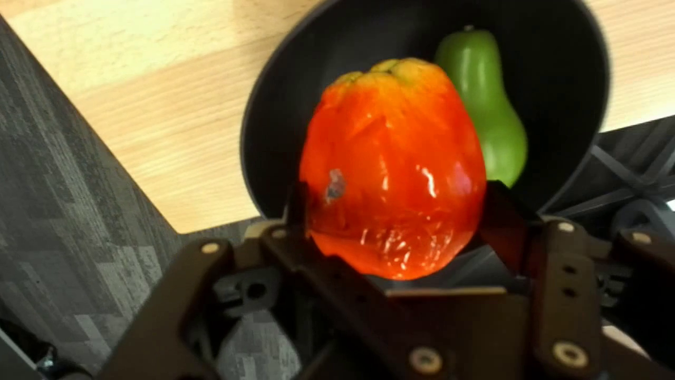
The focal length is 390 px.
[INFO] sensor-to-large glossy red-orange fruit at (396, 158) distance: 13.1cm
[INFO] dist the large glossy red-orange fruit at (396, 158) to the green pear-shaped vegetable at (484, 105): 9.3cm
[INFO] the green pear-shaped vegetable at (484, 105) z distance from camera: 19.8cm
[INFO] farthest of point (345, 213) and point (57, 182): point (57, 182)
